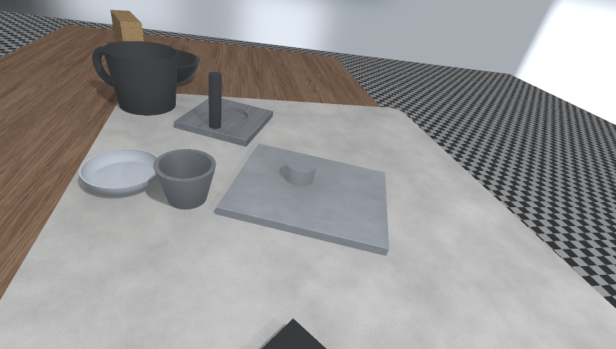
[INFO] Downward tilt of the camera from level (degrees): 33 degrees
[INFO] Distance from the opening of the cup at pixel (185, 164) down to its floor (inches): 1.1 inches
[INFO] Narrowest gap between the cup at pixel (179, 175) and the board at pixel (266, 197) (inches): 0.5 inches
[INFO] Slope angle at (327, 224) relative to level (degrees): 0 degrees
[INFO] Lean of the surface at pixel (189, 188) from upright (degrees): 13 degrees
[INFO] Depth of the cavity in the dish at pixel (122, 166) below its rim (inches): 0.4 inches
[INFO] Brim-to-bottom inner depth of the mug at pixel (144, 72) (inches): 2.6 inches
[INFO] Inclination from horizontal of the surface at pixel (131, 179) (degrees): 0 degrees
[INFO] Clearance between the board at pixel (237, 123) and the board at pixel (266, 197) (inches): 0.6 inches
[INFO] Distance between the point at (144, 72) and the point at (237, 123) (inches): 4.6 inches
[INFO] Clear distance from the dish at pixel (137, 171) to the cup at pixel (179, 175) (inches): 0.4 inches
